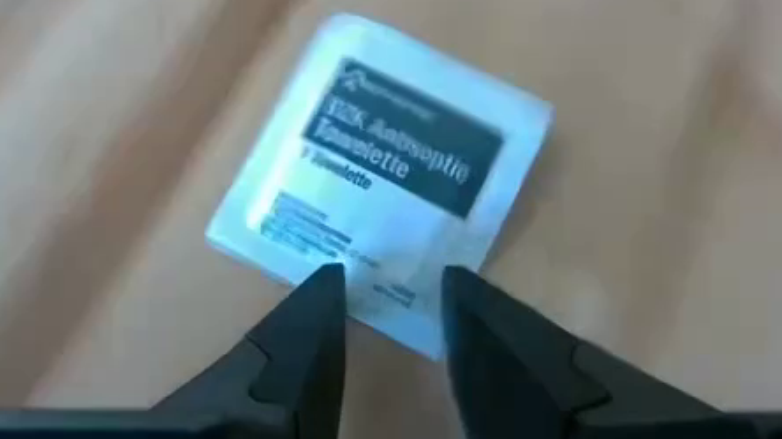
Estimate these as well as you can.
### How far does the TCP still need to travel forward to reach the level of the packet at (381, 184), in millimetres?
11 mm or so.

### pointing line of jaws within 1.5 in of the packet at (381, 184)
Yes.

